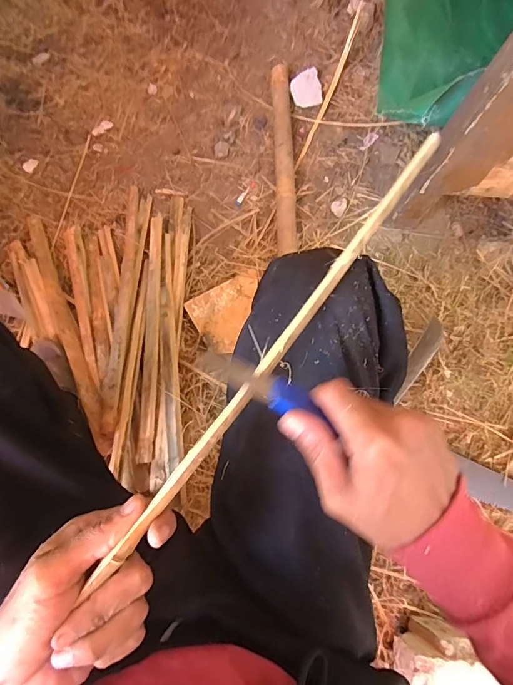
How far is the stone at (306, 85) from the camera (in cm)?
88.3
